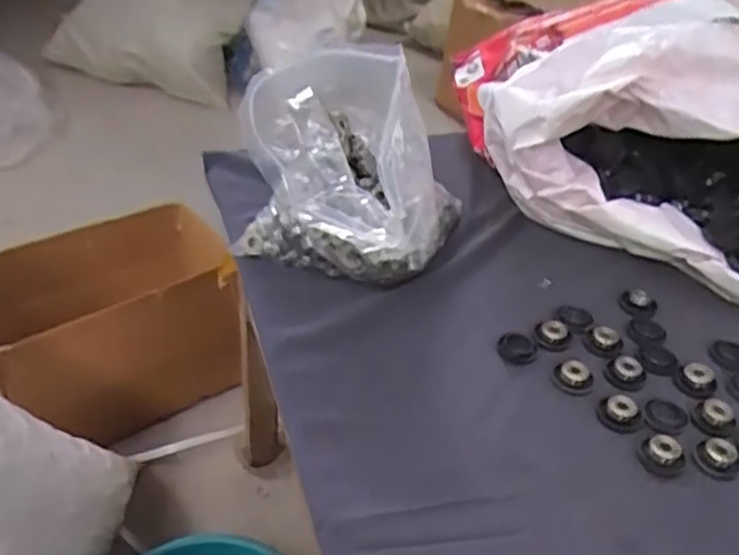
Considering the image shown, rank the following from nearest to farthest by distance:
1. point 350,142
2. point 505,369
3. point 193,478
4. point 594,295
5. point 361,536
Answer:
point 361,536 → point 505,369 → point 594,295 → point 350,142 → point 193,478

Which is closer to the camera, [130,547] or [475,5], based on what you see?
[130,547]

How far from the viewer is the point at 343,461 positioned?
0.504m

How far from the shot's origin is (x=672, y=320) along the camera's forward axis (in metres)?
0.660

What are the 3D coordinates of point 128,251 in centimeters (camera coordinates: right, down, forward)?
(-39.3, -4.2, 119.8)

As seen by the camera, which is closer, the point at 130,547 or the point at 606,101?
the point at 606,101

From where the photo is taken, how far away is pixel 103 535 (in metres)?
0.832

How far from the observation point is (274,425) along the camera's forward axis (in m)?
1.049

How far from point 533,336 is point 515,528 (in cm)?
18.9

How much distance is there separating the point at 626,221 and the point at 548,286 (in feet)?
0.300

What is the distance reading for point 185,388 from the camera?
1.104 metres

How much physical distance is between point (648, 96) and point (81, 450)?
0.726 m

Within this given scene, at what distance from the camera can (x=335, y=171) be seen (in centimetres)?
66.0

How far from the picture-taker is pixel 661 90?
61.8cm

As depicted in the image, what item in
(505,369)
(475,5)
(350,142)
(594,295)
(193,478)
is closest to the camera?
(505,369)

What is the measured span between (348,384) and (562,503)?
0.175 meters

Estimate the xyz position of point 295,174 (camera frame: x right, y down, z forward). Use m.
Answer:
(-0.066, -0.093, 0.662)

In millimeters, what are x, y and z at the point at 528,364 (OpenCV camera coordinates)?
(130, 71, 599)

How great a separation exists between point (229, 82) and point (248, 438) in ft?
4.428

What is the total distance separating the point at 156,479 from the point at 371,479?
2.104ft

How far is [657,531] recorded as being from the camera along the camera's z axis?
0.484 metres

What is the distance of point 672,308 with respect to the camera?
0.674 metres

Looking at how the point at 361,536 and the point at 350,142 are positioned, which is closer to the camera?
the point at 361,536
